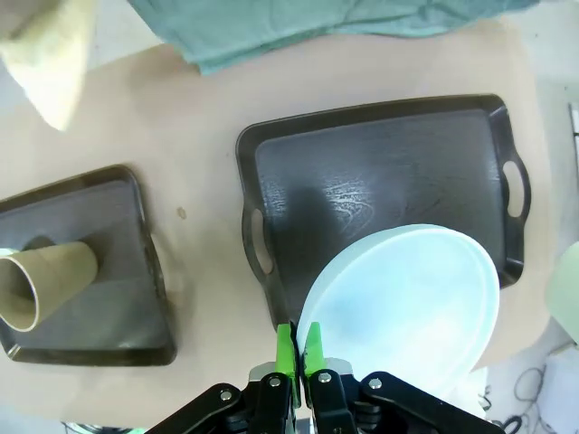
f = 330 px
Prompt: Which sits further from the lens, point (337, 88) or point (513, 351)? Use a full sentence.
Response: When point (513, 351) and point (337, 88) are compared by camera distance, the farther is point (513, 351).

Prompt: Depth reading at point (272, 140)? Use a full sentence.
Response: The depth at point (272, 140) is 16.0 inches.

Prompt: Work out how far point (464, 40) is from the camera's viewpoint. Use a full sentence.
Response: The estimated depth of point (464, 40) from the camera is 15.6 inches.

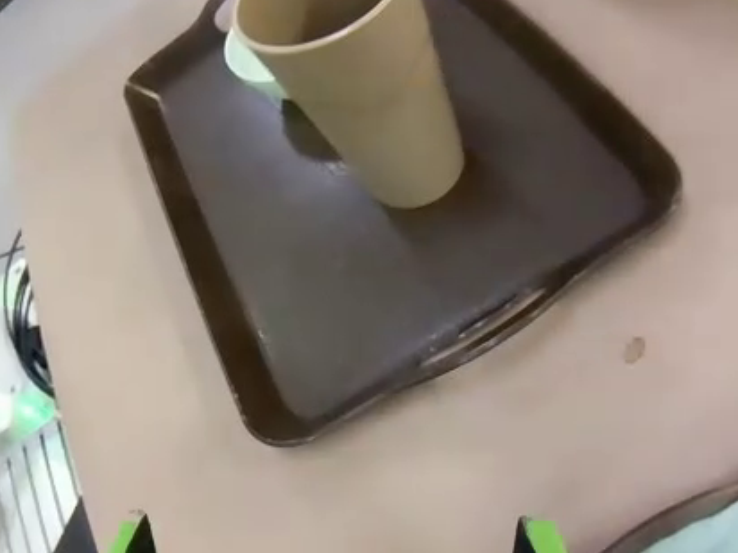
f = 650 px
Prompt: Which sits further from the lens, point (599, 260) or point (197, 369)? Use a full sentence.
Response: When point (197, 369) and point (599, 260) are compared by camera distance, the farther is point (197, 369).

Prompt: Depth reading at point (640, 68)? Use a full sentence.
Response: The depth at point (640, 68) is 15.6 inches.

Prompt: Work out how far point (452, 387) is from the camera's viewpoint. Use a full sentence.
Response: The estimated depth of point (452, 387) from the camera is 14.0 inches.

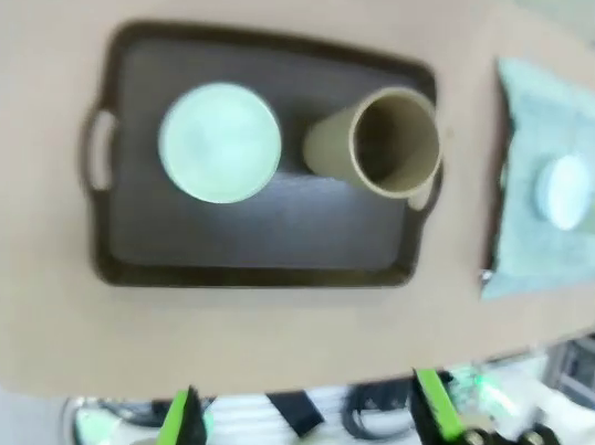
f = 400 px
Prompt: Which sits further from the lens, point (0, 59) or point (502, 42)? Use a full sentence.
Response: When point (502, 42) and point (0, 59) are compared by camera distance, the farther is point (502, 42).

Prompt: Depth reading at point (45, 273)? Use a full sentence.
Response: The depth at point (45, 273) is 15.6 inches.

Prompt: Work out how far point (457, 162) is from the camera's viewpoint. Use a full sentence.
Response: The estimated depth of point (457, 162) from the camera is 20.7 inches.

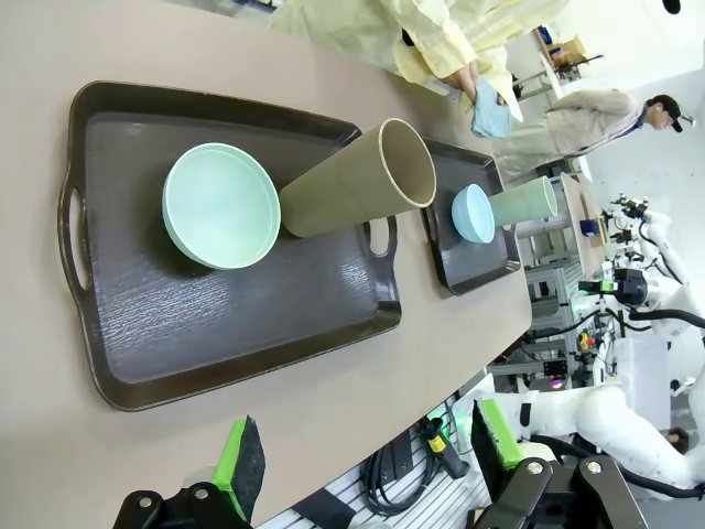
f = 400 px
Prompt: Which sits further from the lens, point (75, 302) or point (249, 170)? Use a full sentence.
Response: When point (249, 170) and point (75, 302) are compared by camera distance, the farther is point (249, 170).

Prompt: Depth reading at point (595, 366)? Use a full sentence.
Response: The depth at point (595, 366) is 79.0 inches.

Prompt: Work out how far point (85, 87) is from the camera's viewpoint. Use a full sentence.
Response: The estimated depth of point (85, 87) from the camera is 10.6 inches.

